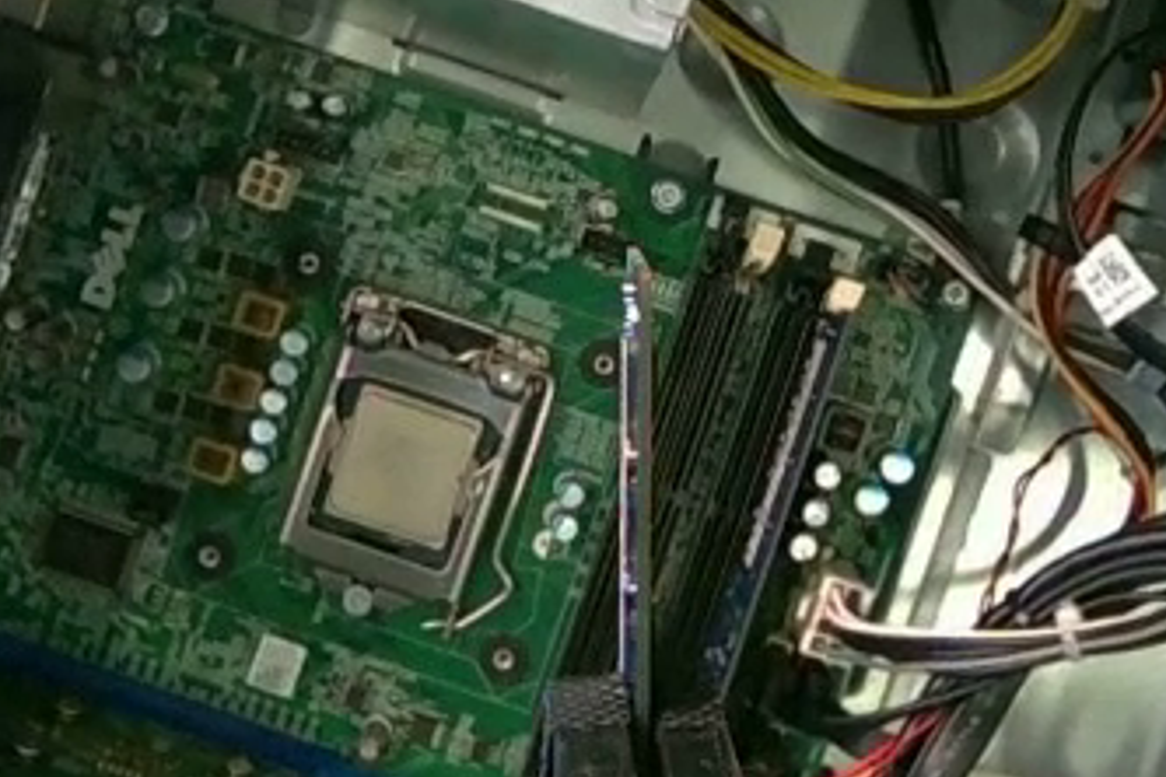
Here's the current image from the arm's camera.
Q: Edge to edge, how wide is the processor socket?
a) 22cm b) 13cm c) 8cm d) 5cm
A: d)
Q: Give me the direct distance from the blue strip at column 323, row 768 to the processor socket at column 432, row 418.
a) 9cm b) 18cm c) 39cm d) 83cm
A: a)
